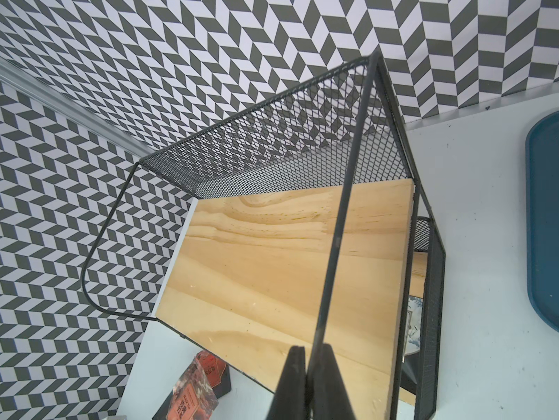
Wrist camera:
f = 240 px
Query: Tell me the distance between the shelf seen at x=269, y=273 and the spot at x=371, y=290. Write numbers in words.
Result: nine centimetres
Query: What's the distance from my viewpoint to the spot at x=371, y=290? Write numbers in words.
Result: thirteen centimetres
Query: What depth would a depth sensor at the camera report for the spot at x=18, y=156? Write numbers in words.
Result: fifty-three centimetres
